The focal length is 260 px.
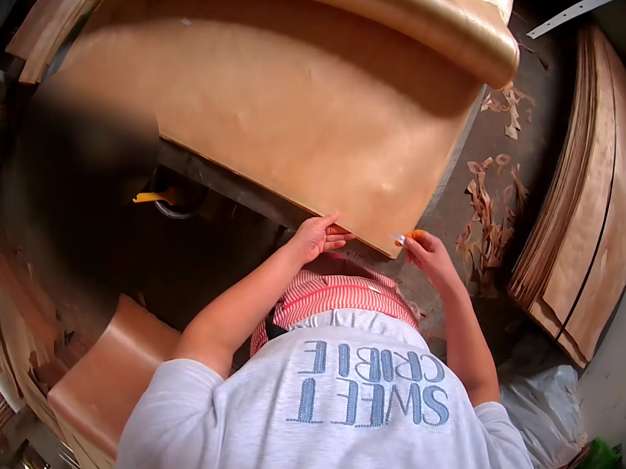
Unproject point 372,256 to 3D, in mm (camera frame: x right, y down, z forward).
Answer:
(129, 47, 554)

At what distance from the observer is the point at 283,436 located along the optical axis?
5.82 inches

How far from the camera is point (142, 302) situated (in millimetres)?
1354

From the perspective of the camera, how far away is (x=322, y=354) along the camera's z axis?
0.216 meters

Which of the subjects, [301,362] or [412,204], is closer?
[301,362]

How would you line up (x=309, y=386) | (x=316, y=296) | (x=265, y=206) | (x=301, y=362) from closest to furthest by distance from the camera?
(x=309, y=386) → (x=301, y=362) → (x=316, y=296) → (x=265, y=206)

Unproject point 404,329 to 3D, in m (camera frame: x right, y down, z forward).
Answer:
(0.129, 0.133, 0.336)

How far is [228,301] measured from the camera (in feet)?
1.145

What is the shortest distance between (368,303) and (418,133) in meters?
0.368

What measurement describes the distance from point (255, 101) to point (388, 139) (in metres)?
0.283

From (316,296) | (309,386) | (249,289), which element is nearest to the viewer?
(309,386)

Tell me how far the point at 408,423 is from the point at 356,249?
408 mm

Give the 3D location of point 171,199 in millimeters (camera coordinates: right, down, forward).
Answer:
(-358, -92, 590)

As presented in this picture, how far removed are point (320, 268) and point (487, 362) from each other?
43.2 centimetres

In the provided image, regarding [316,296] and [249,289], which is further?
[316,296]

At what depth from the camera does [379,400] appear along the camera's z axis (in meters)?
0.182

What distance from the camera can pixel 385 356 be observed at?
0.226 m

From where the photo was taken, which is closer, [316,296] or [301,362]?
[301,362]

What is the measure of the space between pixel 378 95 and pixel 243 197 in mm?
355

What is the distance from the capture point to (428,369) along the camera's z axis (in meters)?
0.211

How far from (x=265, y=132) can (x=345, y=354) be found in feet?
1.428

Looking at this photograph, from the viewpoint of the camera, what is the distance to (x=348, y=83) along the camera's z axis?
473 millimetres

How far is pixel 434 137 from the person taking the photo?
0.503 metres
